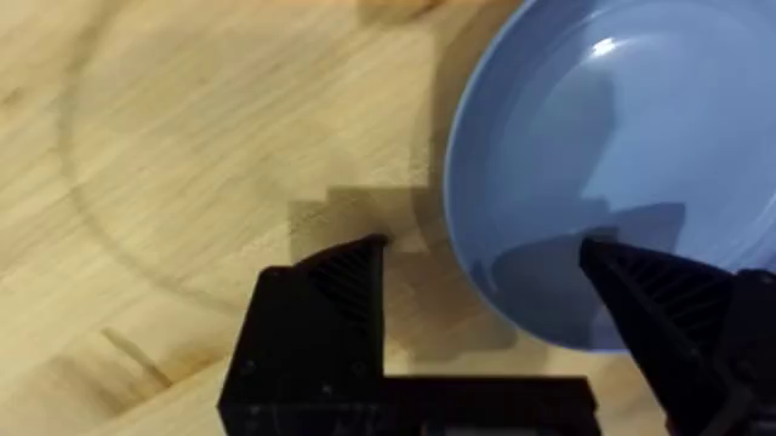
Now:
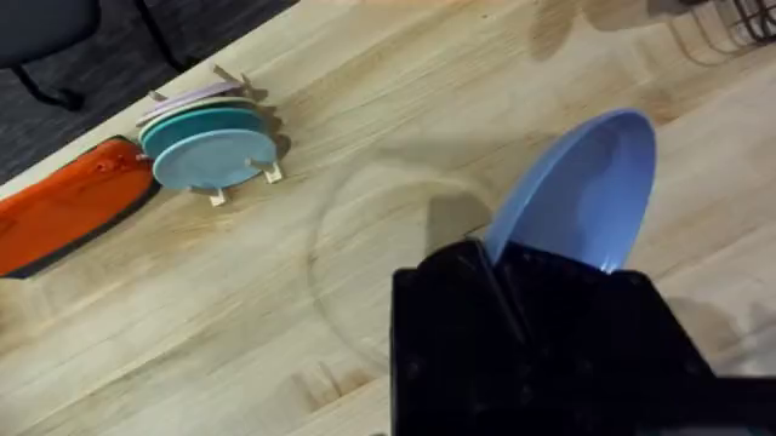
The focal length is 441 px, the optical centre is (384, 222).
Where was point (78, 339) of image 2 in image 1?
out of view
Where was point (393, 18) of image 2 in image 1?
out of view
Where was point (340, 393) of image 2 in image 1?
[164, 380]
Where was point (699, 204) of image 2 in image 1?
out of view
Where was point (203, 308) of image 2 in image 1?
out of view
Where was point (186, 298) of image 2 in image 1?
out of view
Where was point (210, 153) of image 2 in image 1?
out of view
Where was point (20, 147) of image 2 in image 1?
out of view
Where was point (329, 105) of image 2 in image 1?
out of view
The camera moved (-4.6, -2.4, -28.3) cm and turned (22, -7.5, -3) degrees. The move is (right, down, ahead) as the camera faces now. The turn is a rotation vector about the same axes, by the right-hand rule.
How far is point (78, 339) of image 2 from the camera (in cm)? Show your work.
Match in image 1: out of view, so can't triangulate
Depth by eye: about 51.7 cm
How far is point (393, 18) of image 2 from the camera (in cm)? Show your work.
Match in image 1: out of view, so can't triangulate
Depth by eye: about 48.7 cm
